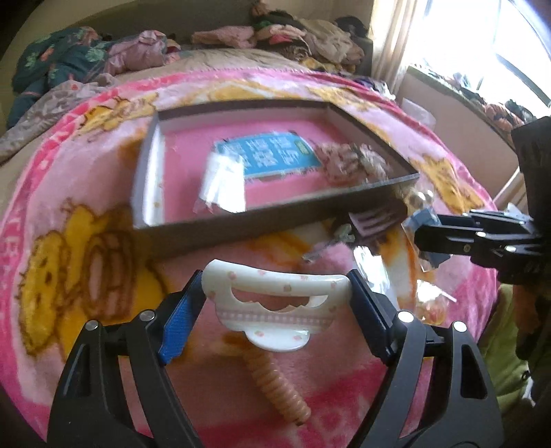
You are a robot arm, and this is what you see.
When you look at this photo, can you tell me which of the two, point <328, 288> or point <344, 356>, is positioned farther away from the camera that took it?
A: point <344, 356>
B: point <328, 288>
=> A
Tell me the distance between point <322, 89> and point <328, 288>.
A: 617 mm
B: 384 mm
=> A
Point <302, 129> vs point <314, 168>, which is nearer the lens?
A: point <314, 168>
B: point <302, 129>
=> A
I'd like to know the distance between point <344, 356> and point <304, 153>.
A: 340 mm
B: 503 mm
C: 230 mm
=> C
If I'm looking through this camera, how far away is point <267, 92>?
A: 263 mm
B: 159 mm
C: 437 mm
D: 725 mm
=> C
From the camera's point of view, is point <322, 89> more than 1000 mm away?
A: Yes
B: No
=> B
